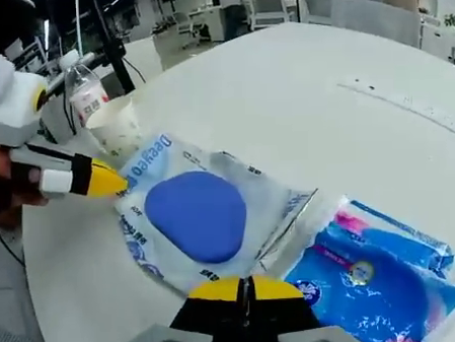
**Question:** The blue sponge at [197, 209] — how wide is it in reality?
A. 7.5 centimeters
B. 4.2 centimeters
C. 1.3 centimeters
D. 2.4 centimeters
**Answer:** A. 7.5 centimeters

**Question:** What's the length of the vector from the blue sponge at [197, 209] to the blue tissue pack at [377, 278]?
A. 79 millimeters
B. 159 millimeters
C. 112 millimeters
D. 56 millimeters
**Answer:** B. 159 millimeters

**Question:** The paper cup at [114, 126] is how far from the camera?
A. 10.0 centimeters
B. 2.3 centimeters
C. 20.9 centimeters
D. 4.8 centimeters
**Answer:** C. 20.9 centimeters

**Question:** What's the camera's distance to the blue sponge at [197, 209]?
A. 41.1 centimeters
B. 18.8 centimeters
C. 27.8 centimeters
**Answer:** B. 18.8 centimeters

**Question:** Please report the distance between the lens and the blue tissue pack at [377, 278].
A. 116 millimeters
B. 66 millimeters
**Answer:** A. 116 millimeters

